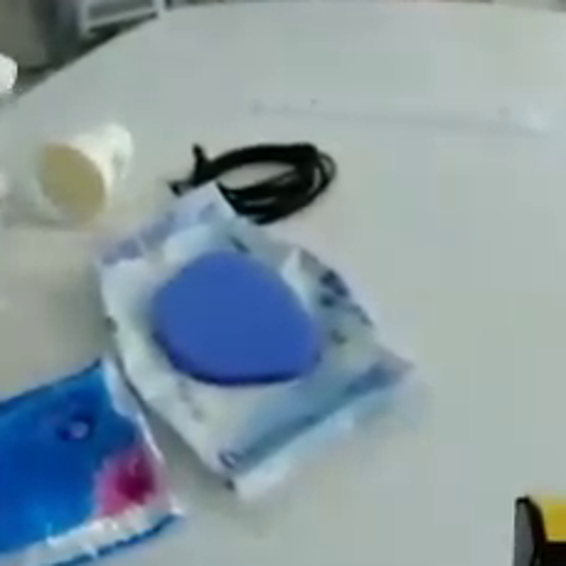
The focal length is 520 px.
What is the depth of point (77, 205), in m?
0.403
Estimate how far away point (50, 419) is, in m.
0.220
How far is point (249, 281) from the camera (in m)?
0.302
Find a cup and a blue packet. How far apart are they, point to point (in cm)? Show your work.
Cup: at (82, 171), depth ≈ 38.3 cm
Blue packet: at (28, 486), depth ≈ 22.0 cm
Offset across the image ≈ 17.9 cm
Depth offset = 38.3 - 22.0 = 16.3 cm
Total distance = sqrt(offset across the image^2 + depth offset^2) = sqrt(17.9^2 + 16.3^2) = 24.2 cm
